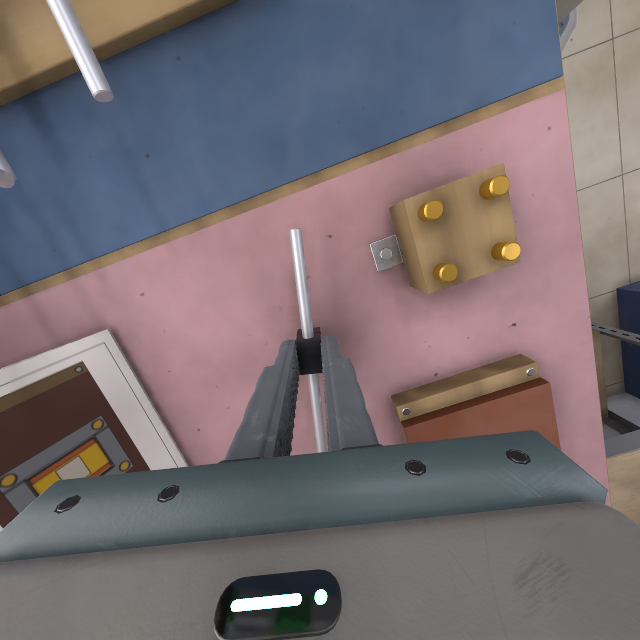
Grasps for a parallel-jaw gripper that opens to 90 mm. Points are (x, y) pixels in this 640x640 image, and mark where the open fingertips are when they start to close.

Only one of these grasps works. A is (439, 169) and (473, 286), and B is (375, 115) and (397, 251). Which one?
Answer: A

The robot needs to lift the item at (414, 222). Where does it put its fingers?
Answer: [[422, 179], [483, 280]]

